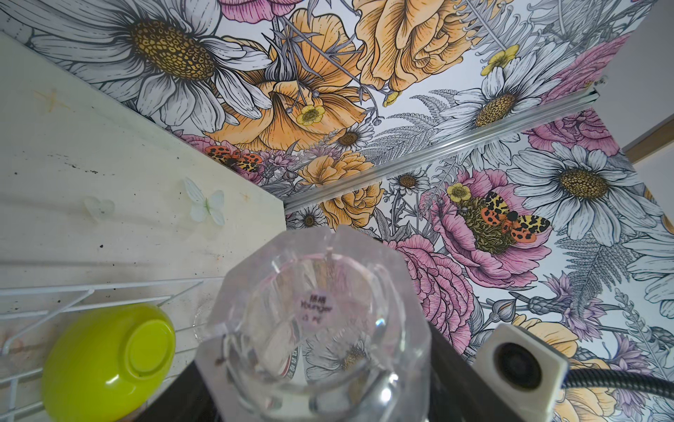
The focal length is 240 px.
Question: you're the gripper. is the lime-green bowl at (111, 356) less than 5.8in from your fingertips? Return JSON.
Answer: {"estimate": false}

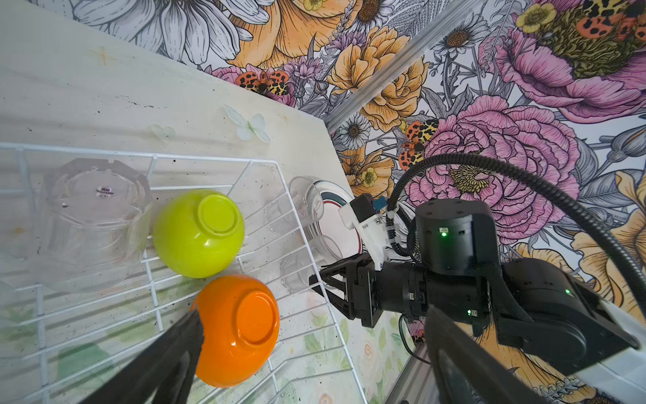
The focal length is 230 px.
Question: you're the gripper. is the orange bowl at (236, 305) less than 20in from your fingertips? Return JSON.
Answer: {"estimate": true}

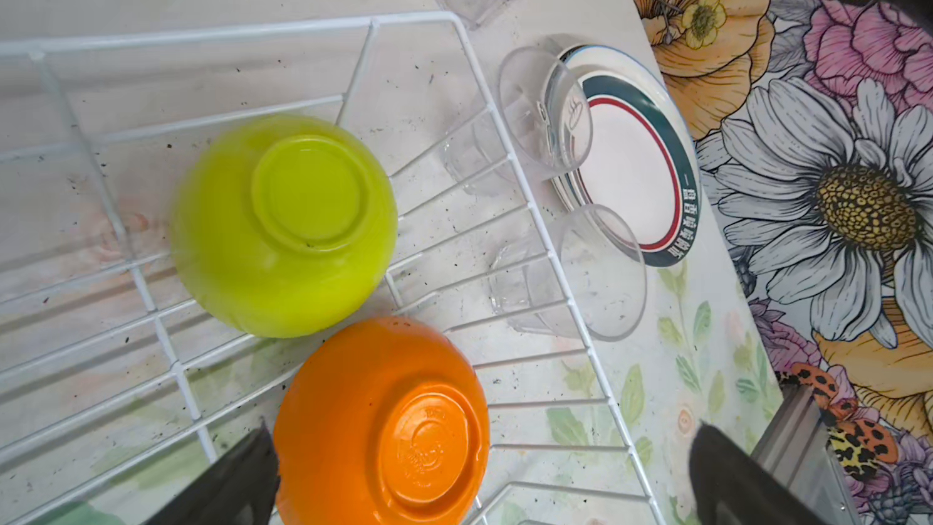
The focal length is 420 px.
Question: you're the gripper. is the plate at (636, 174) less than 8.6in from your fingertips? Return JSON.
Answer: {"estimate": false}

